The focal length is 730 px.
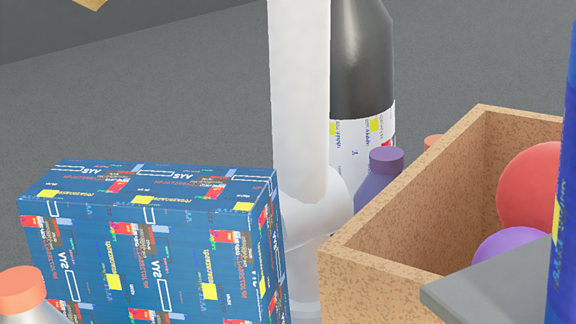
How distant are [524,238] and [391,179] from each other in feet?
0.56

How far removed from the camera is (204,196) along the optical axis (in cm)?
46.1

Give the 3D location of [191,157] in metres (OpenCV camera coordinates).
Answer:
(-0.316, -0.016, 2.400)

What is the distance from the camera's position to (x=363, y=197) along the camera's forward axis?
25.02 inches

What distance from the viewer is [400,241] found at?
53.1cm

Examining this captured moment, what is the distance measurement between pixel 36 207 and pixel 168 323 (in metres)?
0.12

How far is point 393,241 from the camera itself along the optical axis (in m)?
0.52

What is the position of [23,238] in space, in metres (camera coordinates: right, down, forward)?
(-0.729, 0.210, 2.022)

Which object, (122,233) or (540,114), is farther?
(540,114)

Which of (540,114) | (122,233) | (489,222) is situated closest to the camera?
(122,233)

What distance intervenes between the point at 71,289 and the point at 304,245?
19.0cm

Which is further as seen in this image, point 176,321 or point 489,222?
point 489,222

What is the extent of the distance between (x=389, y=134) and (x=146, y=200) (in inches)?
11.89

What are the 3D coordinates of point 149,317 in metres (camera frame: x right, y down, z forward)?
(-0.094, 0.105, 0.496)

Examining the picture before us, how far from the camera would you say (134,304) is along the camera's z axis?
1.620 ft

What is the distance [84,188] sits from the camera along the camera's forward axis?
48.4 centimetres

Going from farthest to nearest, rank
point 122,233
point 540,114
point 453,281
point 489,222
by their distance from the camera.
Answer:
point 489,222 → point 540,114 → point 122,233 → point 453,281

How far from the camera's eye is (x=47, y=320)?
432 mm

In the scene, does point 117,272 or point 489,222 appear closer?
point 117,272

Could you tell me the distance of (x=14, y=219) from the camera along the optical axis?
6.957 ft

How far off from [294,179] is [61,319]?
0.21m

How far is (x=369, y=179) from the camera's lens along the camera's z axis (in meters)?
0.64

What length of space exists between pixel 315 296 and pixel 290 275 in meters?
0.03
